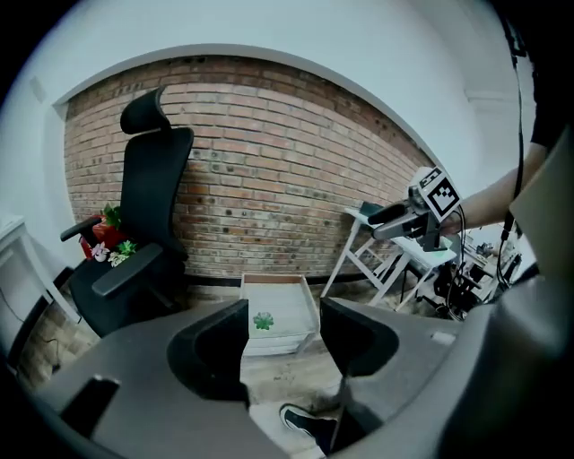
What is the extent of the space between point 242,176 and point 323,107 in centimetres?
59.0

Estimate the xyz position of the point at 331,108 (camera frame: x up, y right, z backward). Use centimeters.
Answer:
(68.8, 25.0, -59.0)

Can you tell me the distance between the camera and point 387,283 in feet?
1.836

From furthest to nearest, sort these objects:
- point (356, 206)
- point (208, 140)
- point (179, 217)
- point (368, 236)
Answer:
point (368, 236) > point (356, 206) > point (179, 217) > point (208, 140)

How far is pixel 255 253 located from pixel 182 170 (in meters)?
0.653

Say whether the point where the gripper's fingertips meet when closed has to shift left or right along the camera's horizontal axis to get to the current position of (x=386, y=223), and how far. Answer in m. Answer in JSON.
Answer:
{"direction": "right", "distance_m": 0.198}

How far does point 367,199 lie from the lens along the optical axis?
923 mm

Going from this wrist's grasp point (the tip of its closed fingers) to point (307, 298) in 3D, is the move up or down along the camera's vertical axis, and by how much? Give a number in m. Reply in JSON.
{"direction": "down", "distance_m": 0.283}

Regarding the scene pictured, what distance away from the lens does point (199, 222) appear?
72.6 cm

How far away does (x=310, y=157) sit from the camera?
703 millimetres

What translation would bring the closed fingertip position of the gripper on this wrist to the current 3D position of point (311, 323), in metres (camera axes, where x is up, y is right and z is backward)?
(-0.354, 0.102, -0.423)

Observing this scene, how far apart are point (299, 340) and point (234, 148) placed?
3.294 ft

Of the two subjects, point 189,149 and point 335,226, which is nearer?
point 189,149

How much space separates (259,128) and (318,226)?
69.5 cm

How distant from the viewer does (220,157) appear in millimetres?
600

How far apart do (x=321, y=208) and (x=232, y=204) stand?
0.551 metres

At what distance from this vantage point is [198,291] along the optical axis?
2.844 feet

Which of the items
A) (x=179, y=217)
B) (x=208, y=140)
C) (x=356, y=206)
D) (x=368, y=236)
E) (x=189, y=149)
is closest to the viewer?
(x=189, y=149)

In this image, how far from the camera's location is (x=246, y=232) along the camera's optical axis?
829 millimetres

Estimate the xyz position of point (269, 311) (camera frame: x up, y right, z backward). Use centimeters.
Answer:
(-35.5, -7.6, -54.9)

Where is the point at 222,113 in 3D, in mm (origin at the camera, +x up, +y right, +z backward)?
(575, -310, -502)

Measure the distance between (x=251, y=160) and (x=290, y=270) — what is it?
82.9cm

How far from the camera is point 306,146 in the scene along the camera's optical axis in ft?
2.198

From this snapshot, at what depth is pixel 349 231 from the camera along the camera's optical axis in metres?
1.025

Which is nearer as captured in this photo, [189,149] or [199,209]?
[189,149]

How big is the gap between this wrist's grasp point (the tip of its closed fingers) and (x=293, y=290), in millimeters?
635

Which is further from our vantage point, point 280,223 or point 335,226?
point 335,226
